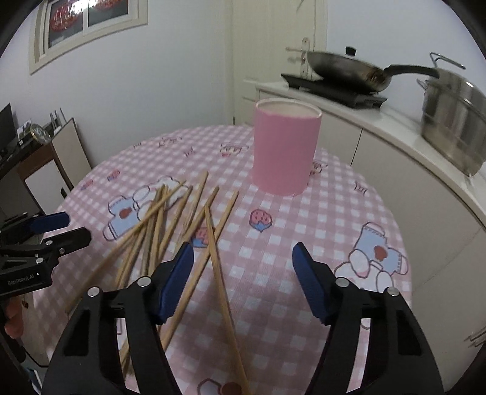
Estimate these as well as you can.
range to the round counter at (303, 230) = 19.9 cm
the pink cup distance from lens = 19.5 cm
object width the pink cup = 7.4 cm
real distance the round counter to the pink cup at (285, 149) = 9.1 cm
